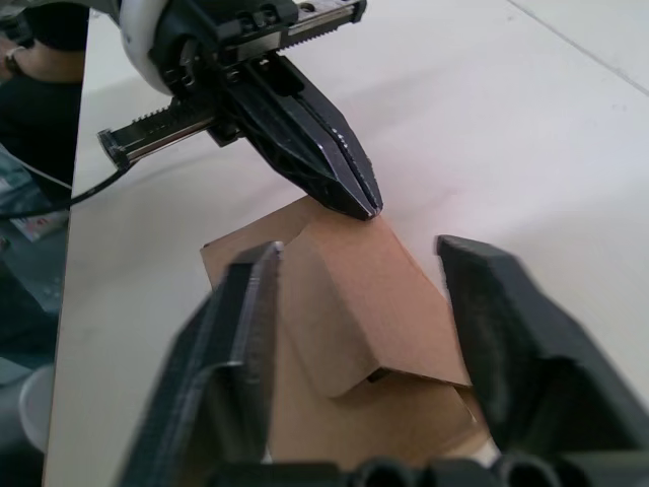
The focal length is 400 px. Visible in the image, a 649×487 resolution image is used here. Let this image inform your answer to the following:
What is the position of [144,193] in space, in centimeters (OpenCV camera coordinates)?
(-12.2, -3.3, 26.8)

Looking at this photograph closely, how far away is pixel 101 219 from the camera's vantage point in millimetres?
260

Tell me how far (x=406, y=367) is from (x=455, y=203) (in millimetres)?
139

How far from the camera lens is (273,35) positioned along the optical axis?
139 mm

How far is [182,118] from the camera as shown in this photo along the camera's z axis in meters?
0.157

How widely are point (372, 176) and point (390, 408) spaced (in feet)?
0.247

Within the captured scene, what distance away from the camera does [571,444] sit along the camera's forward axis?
0.065m

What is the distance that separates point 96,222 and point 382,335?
0.225 meters

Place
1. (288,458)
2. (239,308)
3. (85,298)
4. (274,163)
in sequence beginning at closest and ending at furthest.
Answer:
1. (239,308)
2. (288,458)
3. (274,163)
4. (85,298)

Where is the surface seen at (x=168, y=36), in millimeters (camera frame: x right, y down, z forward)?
(-55, -73, 139)

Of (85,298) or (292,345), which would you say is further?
(85,298)

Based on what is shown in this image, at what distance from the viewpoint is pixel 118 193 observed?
0.271m

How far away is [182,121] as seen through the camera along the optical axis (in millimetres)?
157

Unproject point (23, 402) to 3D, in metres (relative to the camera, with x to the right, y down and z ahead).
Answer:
(-0.201, 0.107, 0.262)

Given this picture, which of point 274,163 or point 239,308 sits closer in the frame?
point 239,308

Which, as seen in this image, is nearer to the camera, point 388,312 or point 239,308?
point 239,308

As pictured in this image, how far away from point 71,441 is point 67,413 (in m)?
0.014

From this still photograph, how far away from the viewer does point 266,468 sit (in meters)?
0.052

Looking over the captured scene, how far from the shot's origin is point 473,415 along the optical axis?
0.327ft

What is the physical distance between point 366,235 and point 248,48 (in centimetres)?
7.7

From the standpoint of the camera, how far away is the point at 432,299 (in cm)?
12.4

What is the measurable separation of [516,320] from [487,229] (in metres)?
0.151

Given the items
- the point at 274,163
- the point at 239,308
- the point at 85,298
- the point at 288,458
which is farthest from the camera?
the point at 85,298
